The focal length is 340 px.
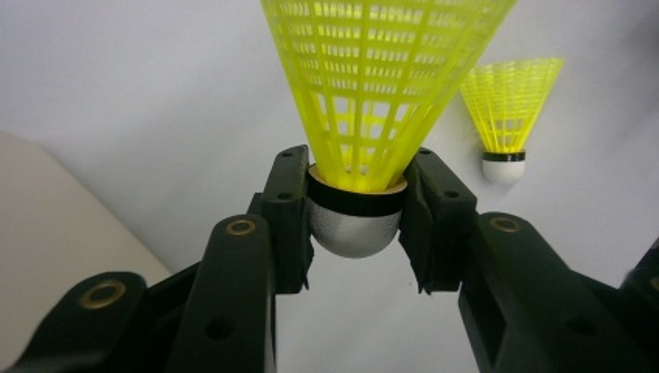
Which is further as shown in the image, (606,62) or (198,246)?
(606,62)

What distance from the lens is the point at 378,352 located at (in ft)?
0.756

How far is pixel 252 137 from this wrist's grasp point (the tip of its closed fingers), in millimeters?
146

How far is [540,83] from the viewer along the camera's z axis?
200 mm

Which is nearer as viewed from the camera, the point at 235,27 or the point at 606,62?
the point at 235,27

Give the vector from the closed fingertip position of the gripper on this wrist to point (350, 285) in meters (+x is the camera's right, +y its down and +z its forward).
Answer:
(0.010, 0.073, 0.125)

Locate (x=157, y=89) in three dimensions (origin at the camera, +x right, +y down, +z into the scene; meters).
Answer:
(-0.121, -0.068, 0.235)

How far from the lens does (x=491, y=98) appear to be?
0.211 metres

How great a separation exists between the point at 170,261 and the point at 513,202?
247 millimetres

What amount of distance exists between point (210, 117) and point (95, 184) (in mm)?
89

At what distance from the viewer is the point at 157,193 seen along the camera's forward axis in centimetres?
22.9

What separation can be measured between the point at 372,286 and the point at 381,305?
0.014 metres

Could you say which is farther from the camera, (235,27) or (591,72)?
(591,72)

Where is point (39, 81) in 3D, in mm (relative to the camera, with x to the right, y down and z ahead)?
(-199, -72, 229)

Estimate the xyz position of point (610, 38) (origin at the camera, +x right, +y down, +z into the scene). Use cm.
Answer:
(22.6, -12.0, 26.9)

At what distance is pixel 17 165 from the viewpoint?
0.197 metres

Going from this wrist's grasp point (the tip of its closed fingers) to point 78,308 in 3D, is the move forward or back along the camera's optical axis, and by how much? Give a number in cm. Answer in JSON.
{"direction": "back", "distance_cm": 5.2}

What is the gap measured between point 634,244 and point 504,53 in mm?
176

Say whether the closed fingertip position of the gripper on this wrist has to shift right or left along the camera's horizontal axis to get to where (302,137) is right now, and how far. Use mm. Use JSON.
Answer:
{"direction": "left", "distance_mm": 24}

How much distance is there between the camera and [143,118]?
23.3 cm

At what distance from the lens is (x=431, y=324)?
235 millimetres

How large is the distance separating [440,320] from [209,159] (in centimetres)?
19.7

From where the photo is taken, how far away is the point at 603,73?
10.47 inches

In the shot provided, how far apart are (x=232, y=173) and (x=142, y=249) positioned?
0.248ft

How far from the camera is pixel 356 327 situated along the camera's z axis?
231 millimetres
